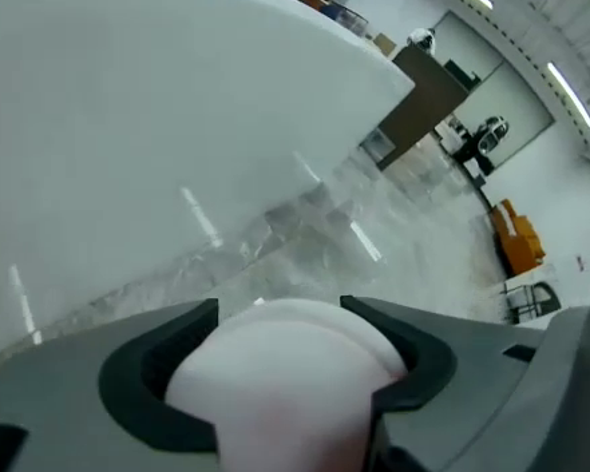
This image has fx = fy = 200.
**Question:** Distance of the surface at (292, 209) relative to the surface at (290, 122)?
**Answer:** about 50.7 centimetres

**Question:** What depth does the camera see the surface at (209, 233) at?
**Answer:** about 49.4 centimetres

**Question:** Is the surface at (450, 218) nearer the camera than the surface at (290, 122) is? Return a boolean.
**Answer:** false

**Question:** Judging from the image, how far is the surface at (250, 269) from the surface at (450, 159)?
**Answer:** about 451.2 centimetres

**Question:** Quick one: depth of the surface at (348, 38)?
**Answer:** about 16.9 centimetres

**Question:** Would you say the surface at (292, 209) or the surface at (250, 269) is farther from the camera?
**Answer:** the surface at (292, 209)

